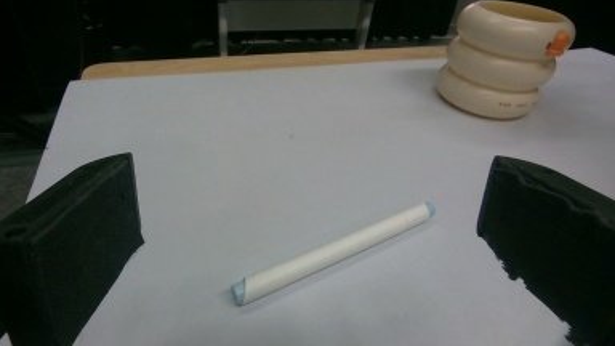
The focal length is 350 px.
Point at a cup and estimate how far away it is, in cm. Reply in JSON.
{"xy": [506, 58], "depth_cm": 32.8}
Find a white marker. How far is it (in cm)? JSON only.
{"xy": [333, 253], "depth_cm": 20.6}
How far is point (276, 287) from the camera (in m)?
0.19
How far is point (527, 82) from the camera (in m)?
0.33
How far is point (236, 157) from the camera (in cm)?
28.5
